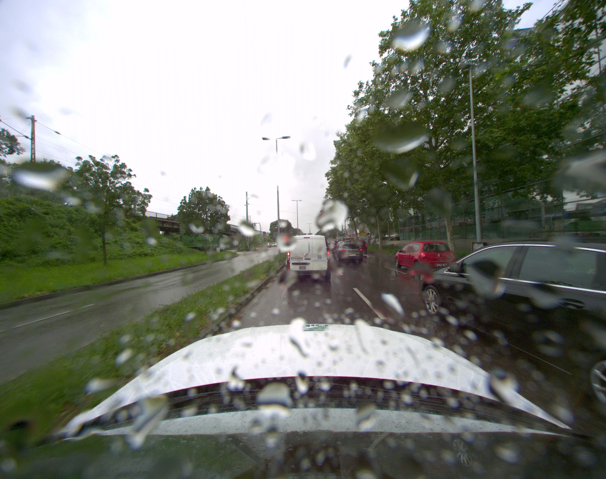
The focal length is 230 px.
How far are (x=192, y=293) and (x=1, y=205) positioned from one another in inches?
956

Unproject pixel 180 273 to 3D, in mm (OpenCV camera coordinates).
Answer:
(-9718, 2673, 17408)

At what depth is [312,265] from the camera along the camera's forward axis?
8.39 meters

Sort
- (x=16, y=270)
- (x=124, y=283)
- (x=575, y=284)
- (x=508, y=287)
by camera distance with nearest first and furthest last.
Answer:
(x=575, y=284) < (x=508, y=287) < (x=124, y=283) < (x=16, y=270)

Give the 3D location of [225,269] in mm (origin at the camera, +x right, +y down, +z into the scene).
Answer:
(-5338, 2012, 14698)

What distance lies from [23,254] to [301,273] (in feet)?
60.3

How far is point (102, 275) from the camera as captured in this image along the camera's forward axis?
1162 cm

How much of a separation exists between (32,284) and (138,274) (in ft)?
12.8

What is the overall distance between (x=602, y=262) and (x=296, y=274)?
7.17 m

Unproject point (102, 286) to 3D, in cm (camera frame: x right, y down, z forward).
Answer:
(-935, 216, 1034)

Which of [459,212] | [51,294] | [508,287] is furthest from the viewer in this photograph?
[459,212]

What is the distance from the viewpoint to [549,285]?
7.88 ft

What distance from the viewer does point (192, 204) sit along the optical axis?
27.9 meters

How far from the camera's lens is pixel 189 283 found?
9.66 metres

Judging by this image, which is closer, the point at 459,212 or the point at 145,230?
the point at 145,230

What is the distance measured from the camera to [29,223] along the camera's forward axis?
17.9m

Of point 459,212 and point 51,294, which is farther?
point 459,212

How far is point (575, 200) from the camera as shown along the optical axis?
15636 mm

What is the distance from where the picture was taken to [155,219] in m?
39.8

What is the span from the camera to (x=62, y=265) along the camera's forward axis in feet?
47.9

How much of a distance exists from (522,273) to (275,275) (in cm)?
828

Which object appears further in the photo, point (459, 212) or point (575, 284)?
point (459, 212)

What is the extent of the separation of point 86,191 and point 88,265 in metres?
5.29
